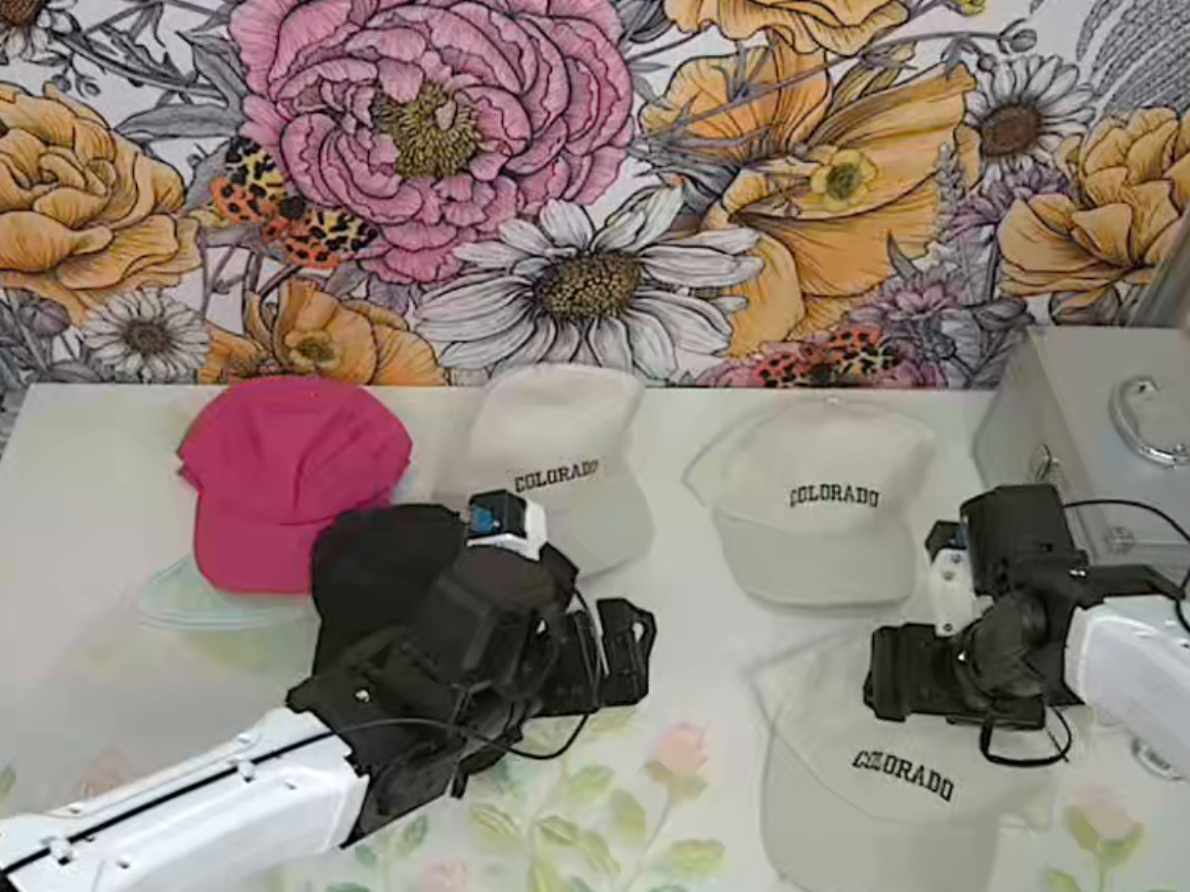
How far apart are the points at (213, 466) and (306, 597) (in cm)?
21.1
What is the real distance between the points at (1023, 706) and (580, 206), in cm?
57.3
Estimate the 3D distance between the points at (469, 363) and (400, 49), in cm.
35.6
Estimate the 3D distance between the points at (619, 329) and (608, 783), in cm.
47.9
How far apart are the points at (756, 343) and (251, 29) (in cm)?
57.8
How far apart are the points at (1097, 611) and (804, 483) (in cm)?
46.4
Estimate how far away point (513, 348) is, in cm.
123.8
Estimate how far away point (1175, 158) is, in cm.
106.7
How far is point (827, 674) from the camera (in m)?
0.985
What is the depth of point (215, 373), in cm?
126.1
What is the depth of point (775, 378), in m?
1.282
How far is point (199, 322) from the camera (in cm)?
121.1
